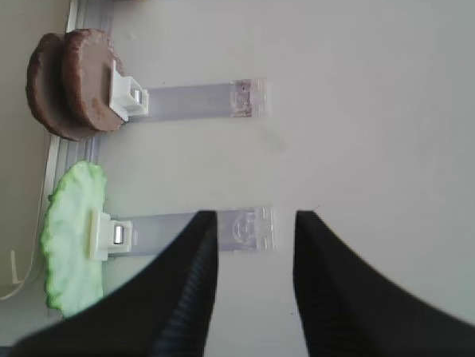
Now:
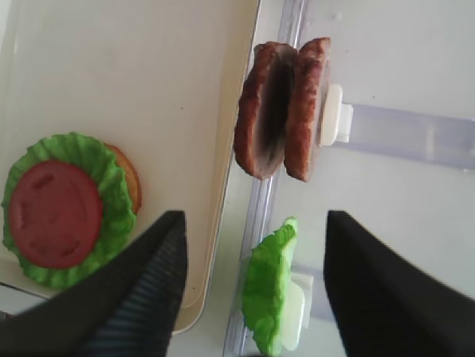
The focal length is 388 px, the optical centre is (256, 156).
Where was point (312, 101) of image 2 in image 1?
[76, 54]
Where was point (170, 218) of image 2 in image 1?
on the gripper
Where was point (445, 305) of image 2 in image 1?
on the gripper
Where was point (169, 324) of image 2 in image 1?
on the gripper
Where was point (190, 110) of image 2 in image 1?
[22, 118]
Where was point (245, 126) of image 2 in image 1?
[31, 81]
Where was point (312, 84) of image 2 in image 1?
[74, 44]
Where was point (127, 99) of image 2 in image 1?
out of view
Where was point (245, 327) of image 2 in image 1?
hidden
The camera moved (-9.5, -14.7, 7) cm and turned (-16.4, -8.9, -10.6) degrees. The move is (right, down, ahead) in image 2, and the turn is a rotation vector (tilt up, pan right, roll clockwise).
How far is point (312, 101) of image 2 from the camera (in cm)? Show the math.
Same point in image 1: (76, 54)
Lens distortion: small
Corrected for the turn = (76, 54) rotated by (16.4, 8.9, 10.6) degrees = (160, -98)
Parallax in y = -98 - 101 = -199 px
Pixels from centre = -98 - 156 = -254 px
Depth = (focal length * move down - pixels from centre * move ahead) / parallax = (388 * (-14.7) - (-254) * 7) / (-199) = (-5703.6 - (-1778)) / (-199) = -3925.6 / (-199) = 19.7 cm
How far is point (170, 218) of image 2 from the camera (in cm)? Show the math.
Same point in image 1: it moves with the camera, so can't triangulate
Depth by eye: about 11.0 cm
